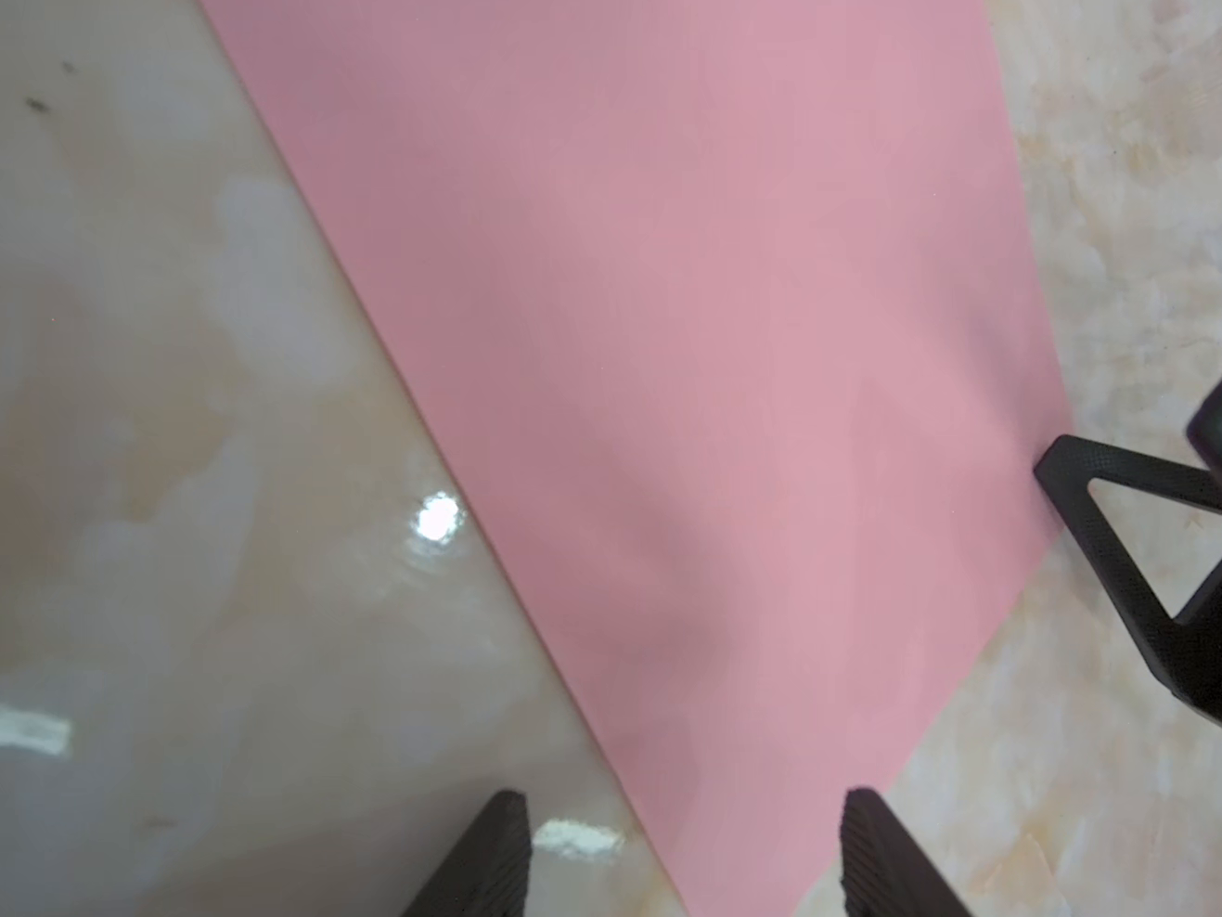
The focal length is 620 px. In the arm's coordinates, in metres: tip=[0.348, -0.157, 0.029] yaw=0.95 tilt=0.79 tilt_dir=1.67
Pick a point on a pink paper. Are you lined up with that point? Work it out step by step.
Pink paper: at (657, 169)
Where the gripper would land if lowered straight down: (630, 785)
Gap right in the image ≈ 0.005 m
Gap up in the image ≈ 0.102 m
Image right, in the arm's axes = (cos(yaw), sin(yaw)) = (cos(0.95), sin(0.95)) = (0.582, 0.813)
Image up, in the arm's axes = (-sin(yaw), cos(yaw)) = (-0.813, 0.582)
Move = gap right × image right + gap up × image up = 0.005 × (0.582, 0.813) + 0.102 × (-0.813, 0.582) = (-0.080, 0.063) m
New position = tip + move = (0.348, -0.157) + (-0.080, 0.063) = (0.268, -0.094) m
Length of the move = √((-0.080)² + 0.063²) = 0.102 m
Lined up (within 0.02 m)? 0.102 ≥ 0.02, so no
